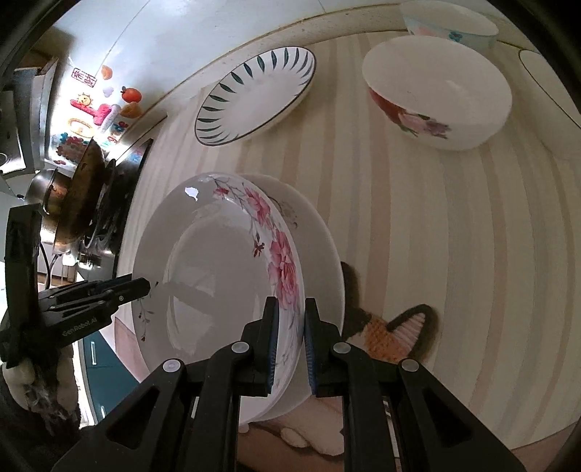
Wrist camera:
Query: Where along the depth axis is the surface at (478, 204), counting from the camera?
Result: 11.4 cm.
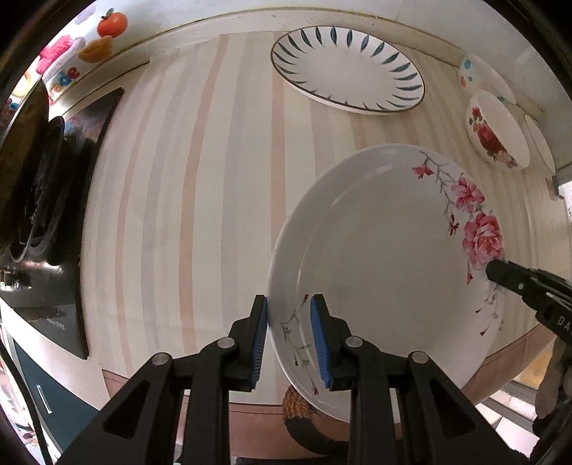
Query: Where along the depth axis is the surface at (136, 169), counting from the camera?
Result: 22.0 cm.
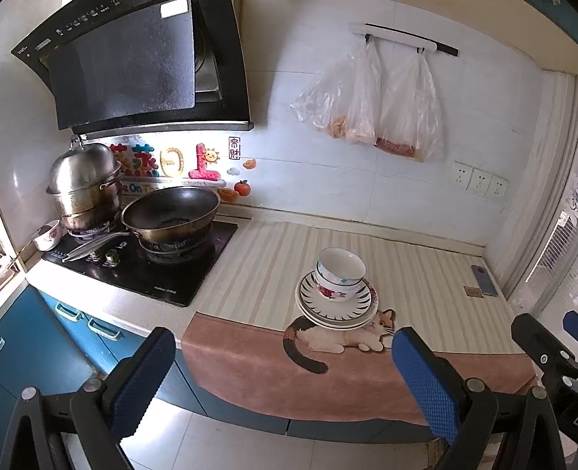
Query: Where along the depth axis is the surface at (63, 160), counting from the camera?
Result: 60.9 cm.
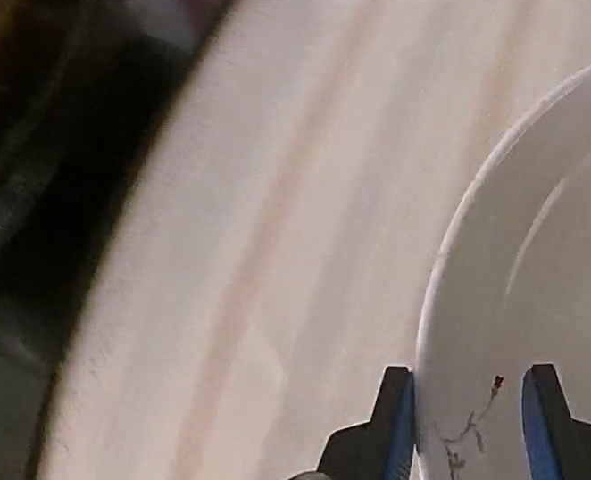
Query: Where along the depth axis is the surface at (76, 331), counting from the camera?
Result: 29.7 cm.
